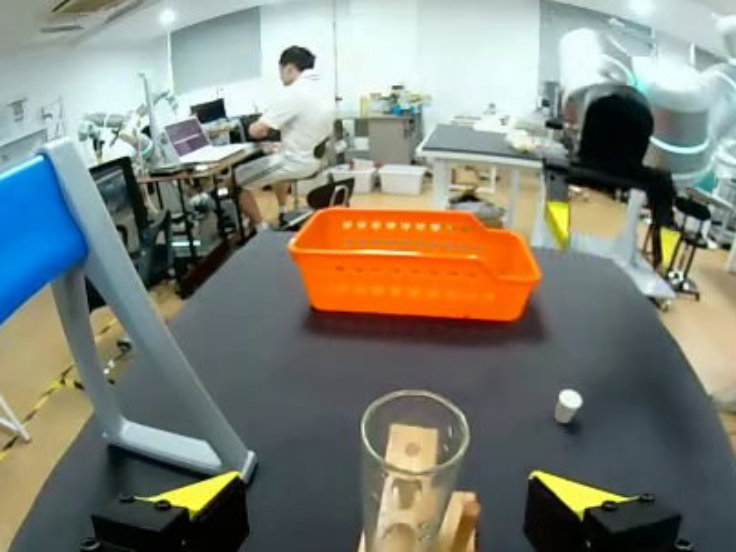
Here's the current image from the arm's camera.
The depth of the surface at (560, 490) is 0.07 m.
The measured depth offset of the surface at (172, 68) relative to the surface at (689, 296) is 3.06 m.
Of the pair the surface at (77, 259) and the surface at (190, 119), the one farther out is the surface at (190, 119).
